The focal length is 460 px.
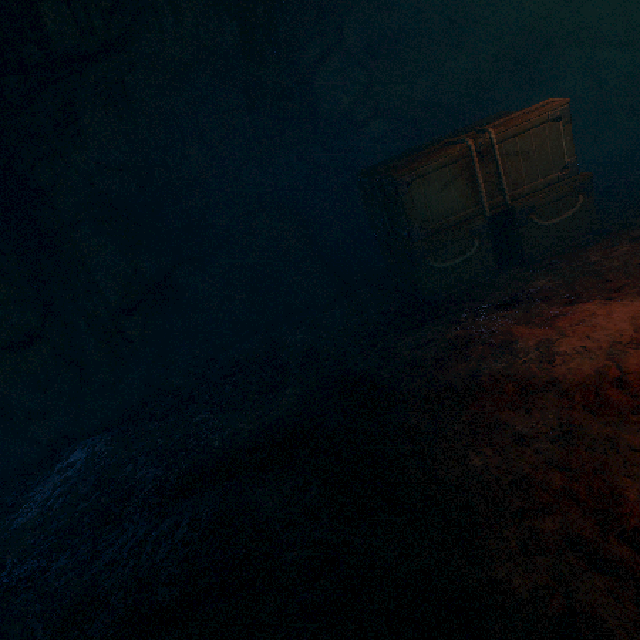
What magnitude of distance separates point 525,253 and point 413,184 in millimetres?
1698

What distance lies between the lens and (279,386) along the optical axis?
220 inches

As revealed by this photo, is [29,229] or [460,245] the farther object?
[29,229]

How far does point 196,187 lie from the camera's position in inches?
341

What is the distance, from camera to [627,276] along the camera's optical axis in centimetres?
505

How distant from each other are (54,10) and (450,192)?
5.06m

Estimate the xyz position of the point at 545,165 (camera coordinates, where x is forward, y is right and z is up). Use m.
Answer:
(5.87, 2.58, 1.76)

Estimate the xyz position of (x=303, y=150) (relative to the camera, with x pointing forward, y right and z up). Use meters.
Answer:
(9.53, -0.39, 3.37)

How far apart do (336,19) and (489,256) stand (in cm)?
533

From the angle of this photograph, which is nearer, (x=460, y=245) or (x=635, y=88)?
(x=460, y=245)

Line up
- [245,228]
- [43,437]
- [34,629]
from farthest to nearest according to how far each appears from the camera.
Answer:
[245,228] > [43,437] > [34,629]

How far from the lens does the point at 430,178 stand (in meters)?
5.74

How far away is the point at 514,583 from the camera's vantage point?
7.41ft

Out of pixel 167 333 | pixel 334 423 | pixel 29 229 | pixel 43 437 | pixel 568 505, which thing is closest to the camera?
pixel 568 505

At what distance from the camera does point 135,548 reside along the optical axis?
3610 mm

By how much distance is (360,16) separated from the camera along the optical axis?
8657mm

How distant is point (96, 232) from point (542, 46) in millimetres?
8137

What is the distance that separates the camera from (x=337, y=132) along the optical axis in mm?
9673

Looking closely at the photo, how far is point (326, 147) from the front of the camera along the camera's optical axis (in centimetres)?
985

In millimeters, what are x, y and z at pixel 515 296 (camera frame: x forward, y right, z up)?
(5447, 2149, 230)

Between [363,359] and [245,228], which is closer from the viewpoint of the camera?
[363,359]

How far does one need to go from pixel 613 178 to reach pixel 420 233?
13.9 ft

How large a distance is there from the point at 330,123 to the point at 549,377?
7.25 meters
